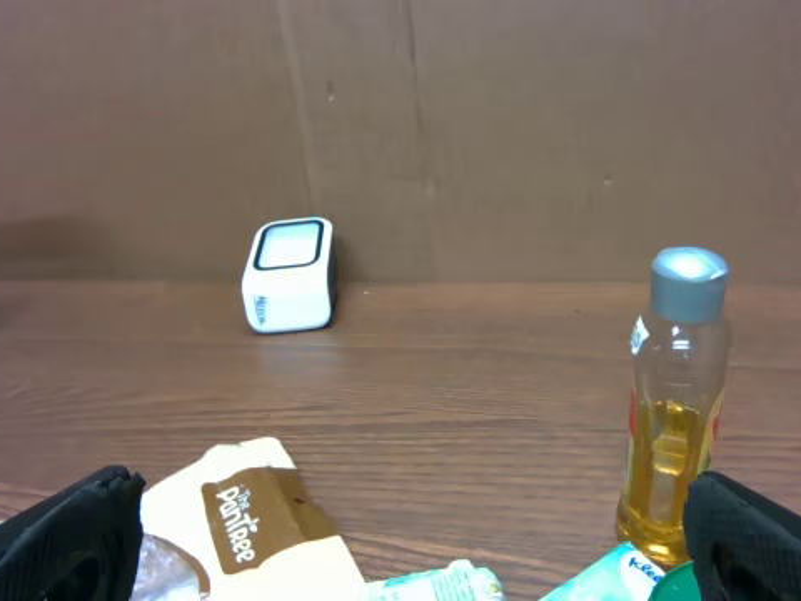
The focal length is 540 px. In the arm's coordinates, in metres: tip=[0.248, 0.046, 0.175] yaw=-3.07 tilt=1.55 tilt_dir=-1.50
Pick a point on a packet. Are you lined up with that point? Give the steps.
Packet: pixel (624, 570)
Where the gripper would land if lowered vertically: below the image
Offset right in the image ≈ 0.077 m
Offset up in the image ≈ 0.102 m
Image right, in the arm's axes = (cos(yaw), sin(yaw)) = (cos(-3.07), sin(-3.07)) = (-0.997, -0.072)
Image up, in the arm's axes = (-sin(yaw), cos(yaw)) = (0.072, -0.997)
Move = offset right × image right + offset up × image up = 0.077 × (-0.997, -0.072) + 0.102 × (0.072, -0.997) = (-0.069, -0.107) m
Goal = tip + move = (0.248, 0.046) + (-0.069, -0.107) = (0.179, -0.061) m
Distance to move = √((-0.069)² + (-0.107)²) = 0.127 m
Lined up (within 0.02 m)? 0.127 ≥ 0.02, so no
